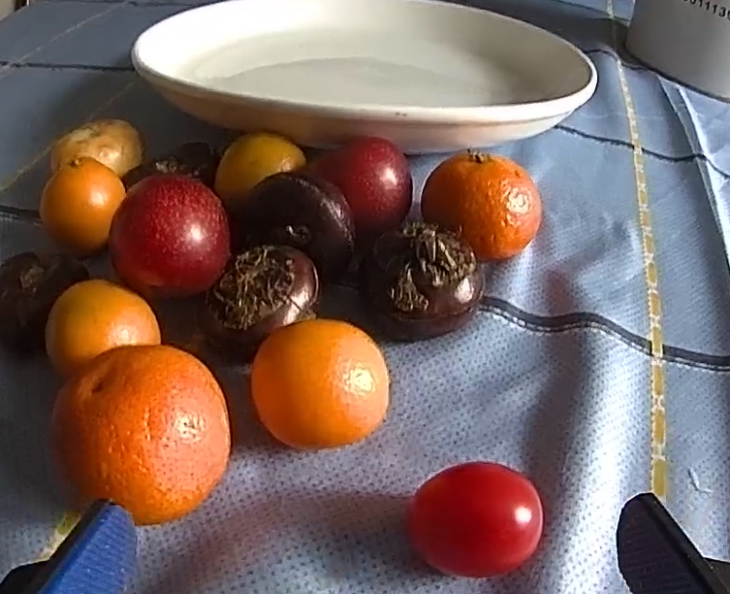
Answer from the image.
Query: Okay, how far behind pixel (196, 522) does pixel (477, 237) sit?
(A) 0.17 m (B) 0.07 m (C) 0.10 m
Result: B
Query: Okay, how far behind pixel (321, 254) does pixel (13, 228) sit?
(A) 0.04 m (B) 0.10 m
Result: A
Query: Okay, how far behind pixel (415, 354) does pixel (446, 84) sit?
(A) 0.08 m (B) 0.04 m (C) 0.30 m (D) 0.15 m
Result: D
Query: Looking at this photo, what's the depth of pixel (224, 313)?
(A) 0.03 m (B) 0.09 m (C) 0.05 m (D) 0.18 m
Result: D
